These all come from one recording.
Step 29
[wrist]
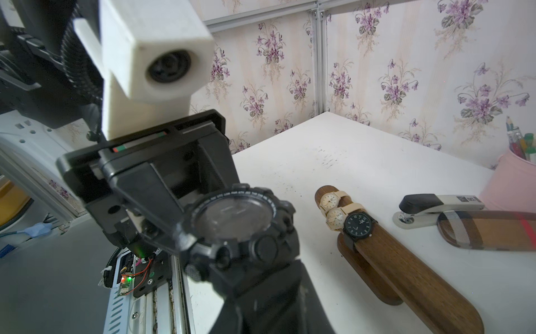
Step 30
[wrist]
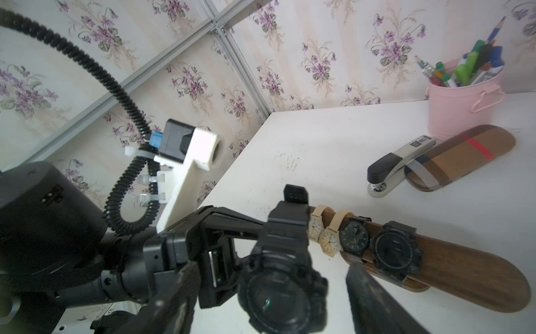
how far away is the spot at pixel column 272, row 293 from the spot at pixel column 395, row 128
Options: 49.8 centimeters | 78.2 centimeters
49.8 centimeters
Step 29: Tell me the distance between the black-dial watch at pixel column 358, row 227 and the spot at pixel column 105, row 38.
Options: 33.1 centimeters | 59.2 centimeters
33.1 centimeters
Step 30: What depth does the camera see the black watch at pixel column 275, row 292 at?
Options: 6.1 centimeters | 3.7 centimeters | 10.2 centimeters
10.2 centimeters
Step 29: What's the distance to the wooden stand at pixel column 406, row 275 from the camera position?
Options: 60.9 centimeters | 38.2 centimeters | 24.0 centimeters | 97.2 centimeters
24.0 centimeters
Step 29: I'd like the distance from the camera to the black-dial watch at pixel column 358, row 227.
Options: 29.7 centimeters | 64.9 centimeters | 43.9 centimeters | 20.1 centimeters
29.7 centimeters
